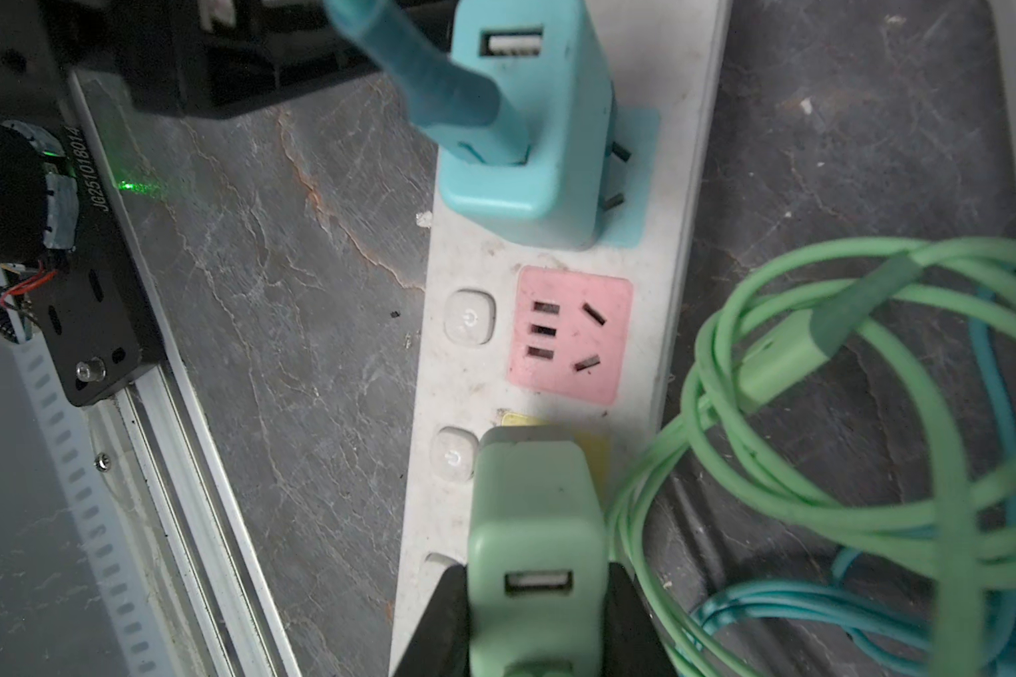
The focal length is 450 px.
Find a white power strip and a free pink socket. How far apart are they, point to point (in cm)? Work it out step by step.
White power strip: at (657, 3), depth ~ 11.4 cm
Free pink socket: at (572, 308), depth ~ 12.9 cm
Gap across the image ~ 7.5 cm
Depth gap = 12.9 - 11.4 = 1.5 cm
Straight-line distance = sqrt(gap across the image**2 + depth gap**2) = sqrt(7.5**2 + 1.5**2) = 7.6 cm
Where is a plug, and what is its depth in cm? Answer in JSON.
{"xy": [524, 36], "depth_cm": 8.1}
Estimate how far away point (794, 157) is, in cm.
13.4
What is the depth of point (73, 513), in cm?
26.1
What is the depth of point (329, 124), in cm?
18.5
